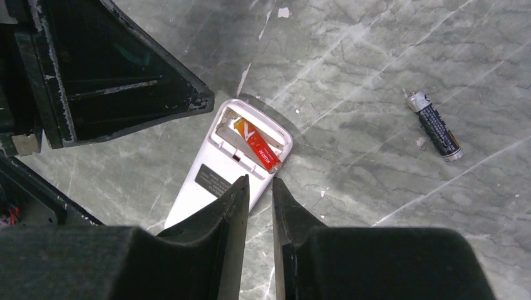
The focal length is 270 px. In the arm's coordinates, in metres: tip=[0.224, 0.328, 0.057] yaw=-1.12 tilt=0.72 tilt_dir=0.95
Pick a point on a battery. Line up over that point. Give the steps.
Battery: at (434, 126)
Where the gripper would land: (287, 160)
Gap right in the image: about 0.084 m
Gap up in the image: about 0.031 m
Image right, in the arm's axes = (cos(yaw), sin(yaw)) = (cos(-1.12), sin(-1.12)) = (0.436, -0.900)
Image up, in the arm's axes = (-sin(yaw), cos(yaw)) = (0.900, 0.436)
Move = gap right * image right + gap up * image up = 0.084 * (0.436, -0.900) + 0.031 * (0.900, 0.436) = (0.065, -0.062) m
New position = tip + move = (0.224, 0.328) + (0.065, -0.062) = (0.289, 0.266) m
Distance to move = sqrt(0.065^2 + (-0.062)^2) = 0.090 m
Lined up to begin with (within 0.02 m)? 0.090 >= 0.02, so no
